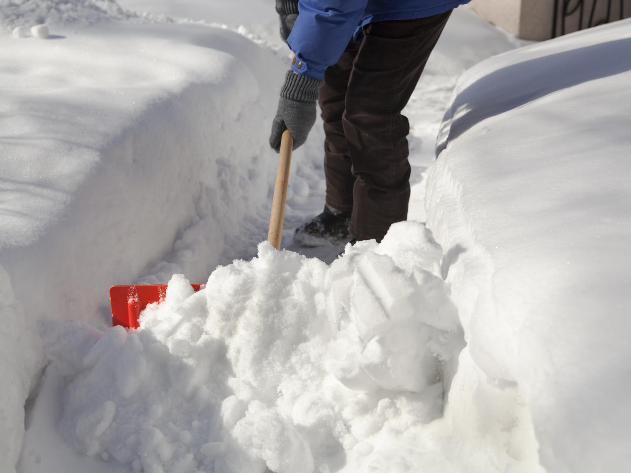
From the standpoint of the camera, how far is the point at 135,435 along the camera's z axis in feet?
4.04

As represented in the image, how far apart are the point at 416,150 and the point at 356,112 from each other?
1977mm

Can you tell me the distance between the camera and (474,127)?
196cm

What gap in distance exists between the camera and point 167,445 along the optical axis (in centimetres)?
121

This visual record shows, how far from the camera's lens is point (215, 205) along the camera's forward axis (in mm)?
2497

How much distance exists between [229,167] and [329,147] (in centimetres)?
49

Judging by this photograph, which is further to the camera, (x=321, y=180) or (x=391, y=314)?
(x=321, y=180)

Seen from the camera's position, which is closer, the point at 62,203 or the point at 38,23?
the point at 62,203

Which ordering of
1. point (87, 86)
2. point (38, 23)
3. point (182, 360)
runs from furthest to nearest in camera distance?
point (38, 23)
point (87, 86)
point (182, 360)

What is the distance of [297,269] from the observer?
58.0 inches

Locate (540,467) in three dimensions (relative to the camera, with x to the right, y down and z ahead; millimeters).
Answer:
(321, 330, 827)

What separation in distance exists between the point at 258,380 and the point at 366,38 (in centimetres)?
119

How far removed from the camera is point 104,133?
204 cm

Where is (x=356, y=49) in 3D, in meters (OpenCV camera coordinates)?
(0.16, -0.74, 2.29)

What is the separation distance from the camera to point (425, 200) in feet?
5.97

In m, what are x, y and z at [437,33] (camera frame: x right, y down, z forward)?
(0.42, -0.70, 2.00)

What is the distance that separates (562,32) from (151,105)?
17.6 feet

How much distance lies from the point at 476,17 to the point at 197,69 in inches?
193

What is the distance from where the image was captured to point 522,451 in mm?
880

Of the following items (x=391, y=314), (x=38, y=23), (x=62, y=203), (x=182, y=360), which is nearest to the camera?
(x=391, y=314)

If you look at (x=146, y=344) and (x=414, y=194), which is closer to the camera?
(x=146, y=344)

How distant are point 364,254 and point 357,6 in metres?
0.82

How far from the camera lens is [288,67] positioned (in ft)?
13.3
